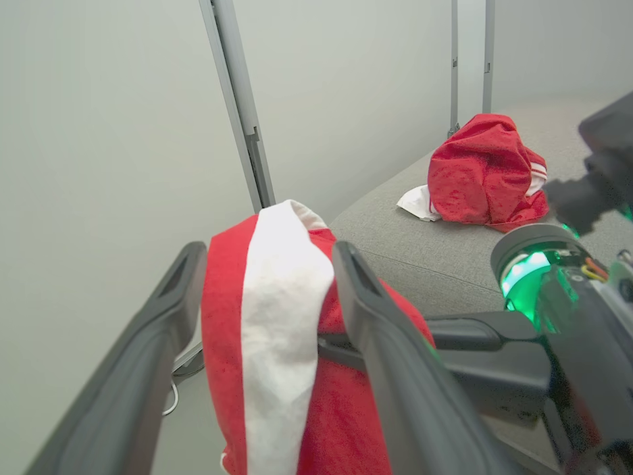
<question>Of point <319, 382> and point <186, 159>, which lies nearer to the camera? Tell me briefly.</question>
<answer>Point <319, 382> is nearer the lens.</answer>
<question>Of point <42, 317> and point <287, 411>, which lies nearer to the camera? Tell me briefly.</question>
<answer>Point <287, 411> is nearer the lens.</answer>
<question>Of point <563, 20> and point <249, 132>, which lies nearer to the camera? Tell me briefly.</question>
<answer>Point <249, 132> is nearer the lens.</answer>
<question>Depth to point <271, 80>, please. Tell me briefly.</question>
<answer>74.5 cm.</answer>
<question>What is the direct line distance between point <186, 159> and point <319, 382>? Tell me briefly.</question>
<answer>60.9 cm or so.</answer>
